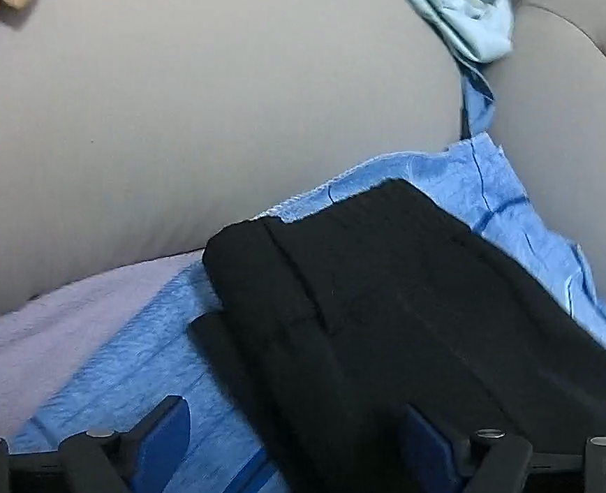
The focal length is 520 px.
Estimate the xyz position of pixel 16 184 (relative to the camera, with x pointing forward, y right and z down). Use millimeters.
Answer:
(142, -88, -20)

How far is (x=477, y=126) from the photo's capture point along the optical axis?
50.8 cm

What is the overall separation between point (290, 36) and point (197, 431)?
20.6cm

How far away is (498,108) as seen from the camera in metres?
0.546

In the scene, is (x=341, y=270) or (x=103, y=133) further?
(x=341, y=270)

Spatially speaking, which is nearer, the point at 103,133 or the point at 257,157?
the point at 103,133

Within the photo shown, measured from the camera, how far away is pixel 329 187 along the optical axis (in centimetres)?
30.6

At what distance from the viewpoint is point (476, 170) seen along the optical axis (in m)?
0.467

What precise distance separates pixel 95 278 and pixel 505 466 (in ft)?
0.524

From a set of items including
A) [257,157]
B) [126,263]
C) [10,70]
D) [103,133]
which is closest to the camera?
[10,70]

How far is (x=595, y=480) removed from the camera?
0.072 meters

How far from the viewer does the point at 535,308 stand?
0.236m

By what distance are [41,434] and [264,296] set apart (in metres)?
0.091

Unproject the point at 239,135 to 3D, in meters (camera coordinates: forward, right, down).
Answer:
(0.233, -0.029, -0.051)

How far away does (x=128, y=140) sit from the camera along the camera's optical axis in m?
0.179

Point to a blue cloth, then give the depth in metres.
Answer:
(136, 388), 0.157 metres

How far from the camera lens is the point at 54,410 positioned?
0.461 feet

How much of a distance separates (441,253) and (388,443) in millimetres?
117
